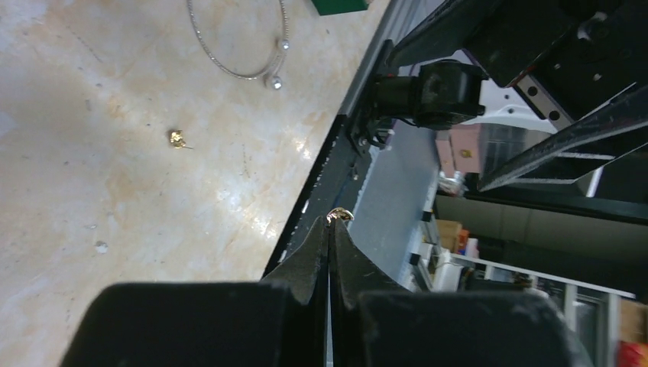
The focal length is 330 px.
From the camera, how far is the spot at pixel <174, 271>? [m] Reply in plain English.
The range from the camera to the spot at pixel <174, 271> is 0.250 metres.

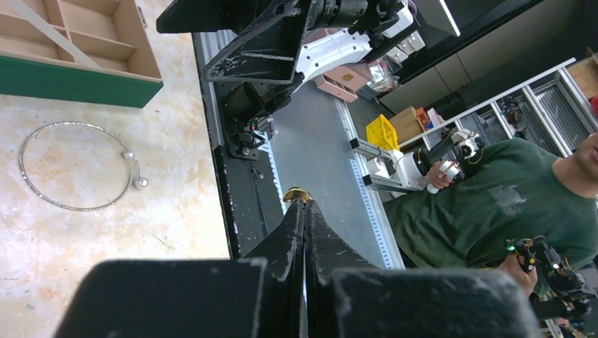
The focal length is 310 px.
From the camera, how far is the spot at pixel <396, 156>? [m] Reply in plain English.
The range from the camera to the spot at pixel <396, 156> is 1.140 metres.

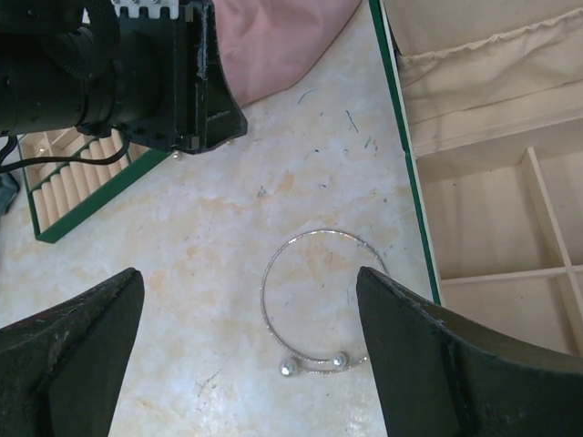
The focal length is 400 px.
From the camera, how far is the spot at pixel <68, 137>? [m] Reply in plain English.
The range from the camera to the spot at pixel <68, 137> is 0.460 metres.

